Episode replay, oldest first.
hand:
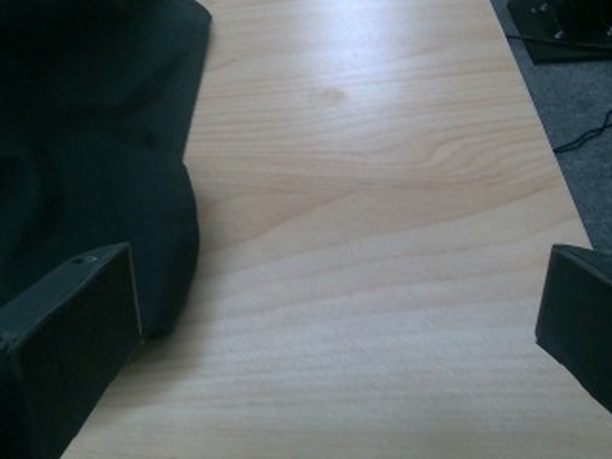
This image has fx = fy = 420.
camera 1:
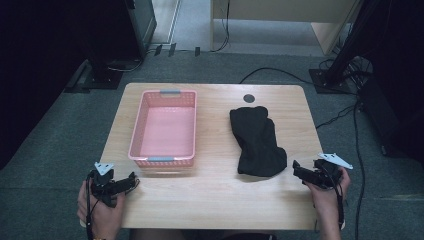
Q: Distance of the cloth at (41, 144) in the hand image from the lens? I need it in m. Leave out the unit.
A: 0.179
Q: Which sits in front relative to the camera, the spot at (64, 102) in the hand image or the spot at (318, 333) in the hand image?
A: spot at (318, 333) in the hand image
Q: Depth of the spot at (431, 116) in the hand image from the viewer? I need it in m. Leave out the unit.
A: 0.201
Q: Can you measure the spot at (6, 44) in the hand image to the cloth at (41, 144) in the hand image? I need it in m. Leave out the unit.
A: 0.042
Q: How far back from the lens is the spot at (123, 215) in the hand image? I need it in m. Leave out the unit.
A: 0.157
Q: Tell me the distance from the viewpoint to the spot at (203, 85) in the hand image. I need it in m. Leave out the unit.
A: 0.224
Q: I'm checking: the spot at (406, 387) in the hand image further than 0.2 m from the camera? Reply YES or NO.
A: NO.
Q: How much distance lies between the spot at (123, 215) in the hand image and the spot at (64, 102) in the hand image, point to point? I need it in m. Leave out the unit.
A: 0.081
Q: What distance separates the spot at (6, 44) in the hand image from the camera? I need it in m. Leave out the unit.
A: 0.170
